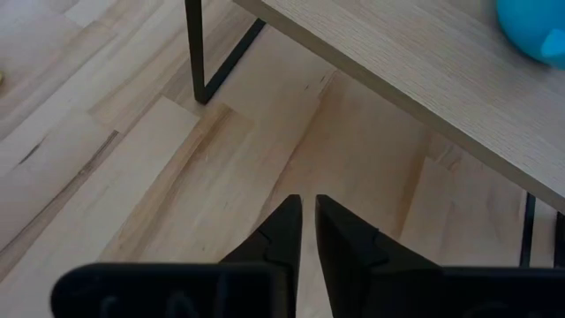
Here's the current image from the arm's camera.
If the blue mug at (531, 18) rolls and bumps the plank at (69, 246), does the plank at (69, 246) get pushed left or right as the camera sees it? left
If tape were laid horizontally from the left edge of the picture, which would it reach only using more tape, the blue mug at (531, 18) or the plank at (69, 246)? the blue mug
